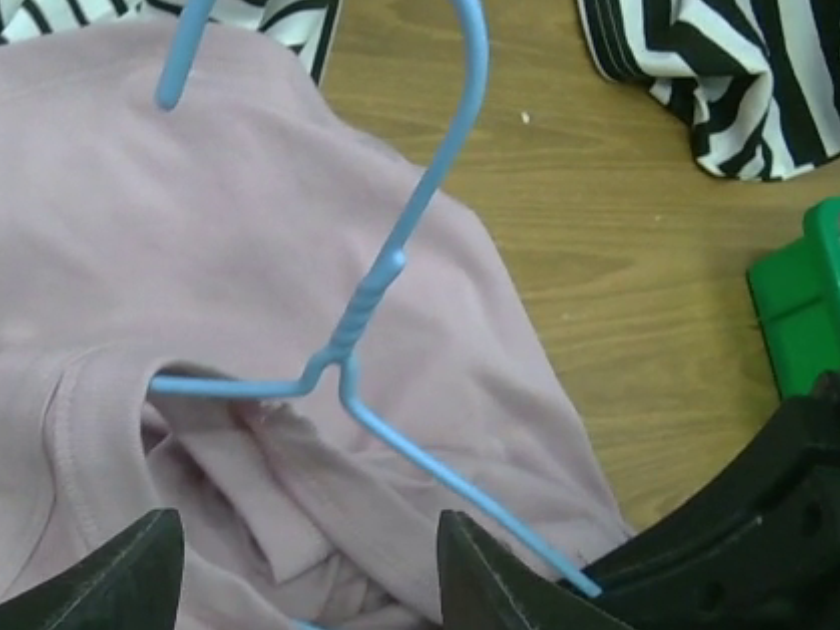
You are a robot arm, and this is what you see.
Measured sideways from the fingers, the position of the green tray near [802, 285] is 25.6 cm right.
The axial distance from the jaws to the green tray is 24.8 cm.
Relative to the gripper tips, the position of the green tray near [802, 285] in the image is higher.
